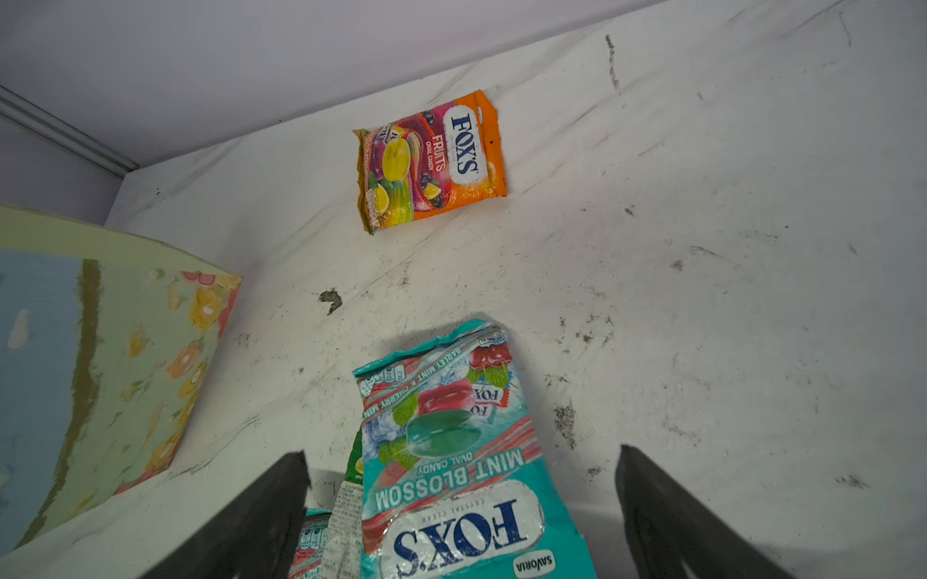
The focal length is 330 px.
How much space is there between your fingertips and the teal packet seen at x=465, y=511, in inches? No need to be exact. Number only. 5
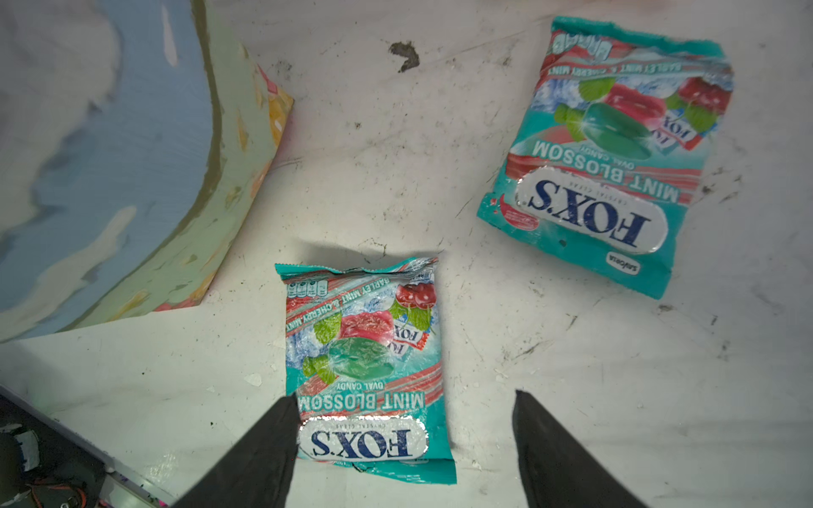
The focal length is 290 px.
How much space is there between your fingertips and the teal packet seen at x=597, y=184, in inches? No need to be exact. Number only. 7
